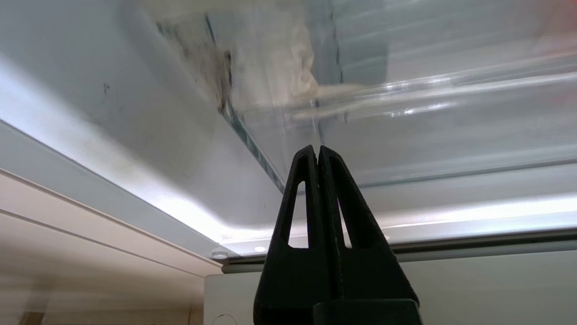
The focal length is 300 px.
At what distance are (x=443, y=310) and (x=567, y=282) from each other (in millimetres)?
73

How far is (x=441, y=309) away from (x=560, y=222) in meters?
0.096

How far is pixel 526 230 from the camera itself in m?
0.196

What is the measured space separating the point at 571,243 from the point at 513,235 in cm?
3.1

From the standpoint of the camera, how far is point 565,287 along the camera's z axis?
17.7 centimetres

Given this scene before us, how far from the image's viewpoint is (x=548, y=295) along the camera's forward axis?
6.99 inches

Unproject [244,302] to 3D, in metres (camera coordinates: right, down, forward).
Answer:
(-0.031, 0.100, 0.217)

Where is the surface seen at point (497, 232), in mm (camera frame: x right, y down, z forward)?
(139, 46, 199)

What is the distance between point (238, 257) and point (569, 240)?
220mm

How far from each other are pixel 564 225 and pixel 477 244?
0.054 metres

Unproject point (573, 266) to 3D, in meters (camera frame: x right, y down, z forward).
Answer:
(0.172, 0.063, 0.181)

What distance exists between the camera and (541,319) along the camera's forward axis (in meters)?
0.174

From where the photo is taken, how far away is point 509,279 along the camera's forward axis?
0.609 feet

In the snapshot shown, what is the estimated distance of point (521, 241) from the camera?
0.195 metres

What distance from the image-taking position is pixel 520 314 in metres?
0.177

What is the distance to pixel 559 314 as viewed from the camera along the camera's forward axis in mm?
172

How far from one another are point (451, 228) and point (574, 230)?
0.235 feet

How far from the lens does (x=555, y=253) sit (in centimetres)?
18.6
